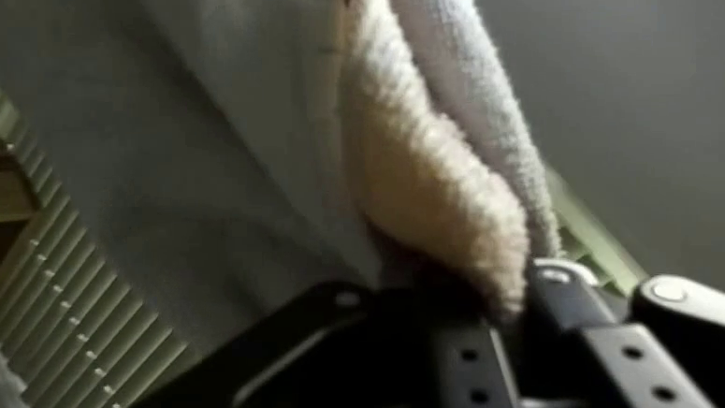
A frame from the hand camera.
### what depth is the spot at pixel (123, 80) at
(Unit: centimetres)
I'd estimate 14.3 centimetres.

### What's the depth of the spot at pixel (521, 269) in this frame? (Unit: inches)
5.0 inches from the camera.

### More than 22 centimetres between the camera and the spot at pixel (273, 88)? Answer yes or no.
no

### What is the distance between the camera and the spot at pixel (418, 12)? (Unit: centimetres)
Estimated at 12.2 centimetres.

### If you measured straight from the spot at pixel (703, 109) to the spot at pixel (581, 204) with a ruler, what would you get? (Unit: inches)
About 3.3 inches.

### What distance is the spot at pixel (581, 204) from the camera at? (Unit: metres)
I'd say 0.404 metres.

